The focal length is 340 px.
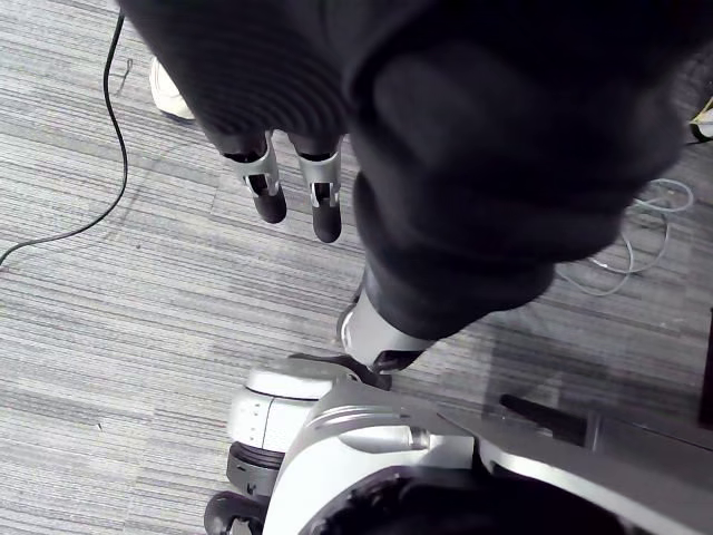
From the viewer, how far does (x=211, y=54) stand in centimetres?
6.4

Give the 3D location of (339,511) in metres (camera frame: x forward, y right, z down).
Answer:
(0.119, -0.009, 0.081)

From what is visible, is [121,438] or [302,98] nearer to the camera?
[302,98]

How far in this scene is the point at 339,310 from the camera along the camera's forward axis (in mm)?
593

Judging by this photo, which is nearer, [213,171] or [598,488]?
[598,488]

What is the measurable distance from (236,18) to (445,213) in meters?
0.051

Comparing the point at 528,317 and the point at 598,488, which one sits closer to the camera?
the point at 598,488

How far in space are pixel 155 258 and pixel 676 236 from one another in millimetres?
1022

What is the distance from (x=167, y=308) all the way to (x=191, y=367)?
0.353 ft

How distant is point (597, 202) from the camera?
0.065 m

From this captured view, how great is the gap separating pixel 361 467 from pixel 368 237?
0.292 feet

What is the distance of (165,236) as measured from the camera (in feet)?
1.882

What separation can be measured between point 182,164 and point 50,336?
1.174 ft

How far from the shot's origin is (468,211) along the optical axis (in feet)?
0.220

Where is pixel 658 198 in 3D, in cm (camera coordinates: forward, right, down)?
(69.6, 61.8, -17.6)

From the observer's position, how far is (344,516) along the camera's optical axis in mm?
116

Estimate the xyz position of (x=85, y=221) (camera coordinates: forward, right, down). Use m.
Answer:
(0.563, -0.470, -0.104)

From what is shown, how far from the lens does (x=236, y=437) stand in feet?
1.085

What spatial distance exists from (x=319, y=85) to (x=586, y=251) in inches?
2.67

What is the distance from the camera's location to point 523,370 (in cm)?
62.5

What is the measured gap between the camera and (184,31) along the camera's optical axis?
0.060m
